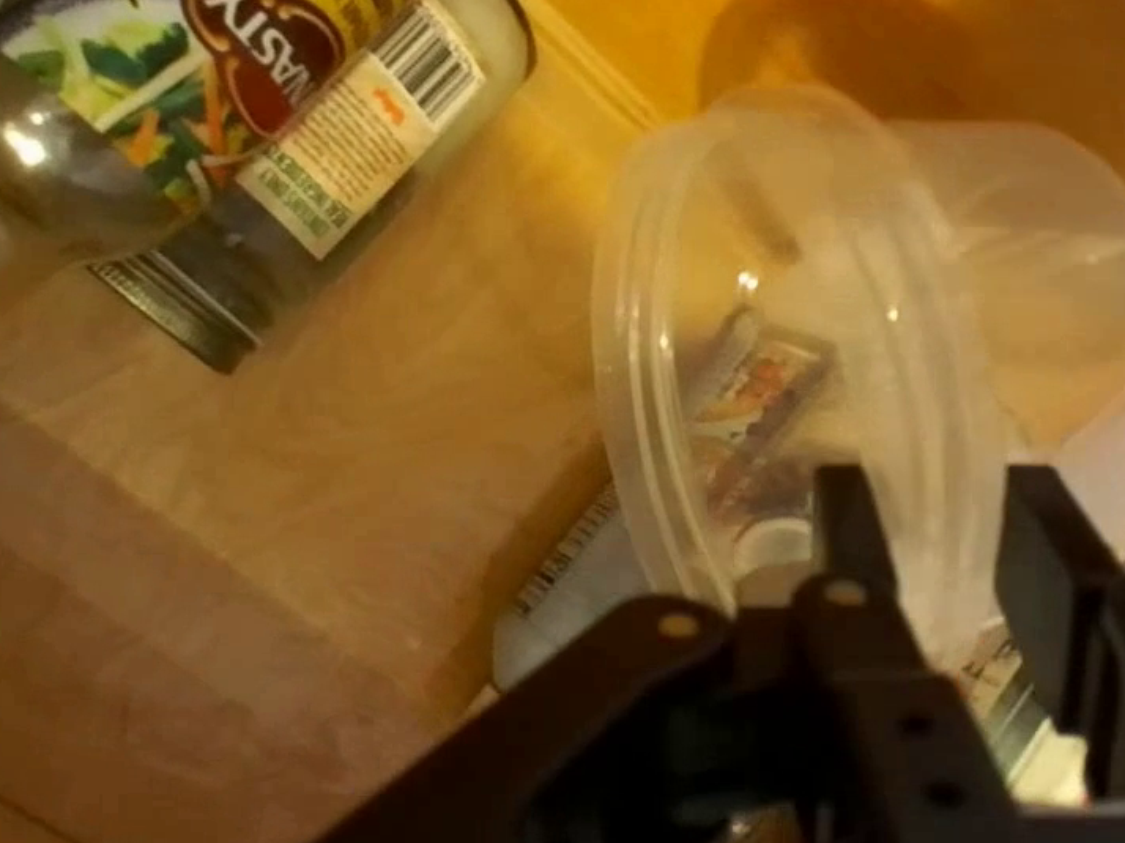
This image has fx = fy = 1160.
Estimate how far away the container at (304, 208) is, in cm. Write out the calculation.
Real size: about 13.8 cm
Opposite edges: (156, 323), (524, 18)
Size in the image = sqrt((524 - 156)^2 + (323 - 18)^2) = 478 px
Distance from the camera = focal length * real size / size in the image = 1160 * 13.8 / 478 = 33.5 cm
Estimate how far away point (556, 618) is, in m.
0.376
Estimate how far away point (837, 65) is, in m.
0.264
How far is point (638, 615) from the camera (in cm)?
12.1
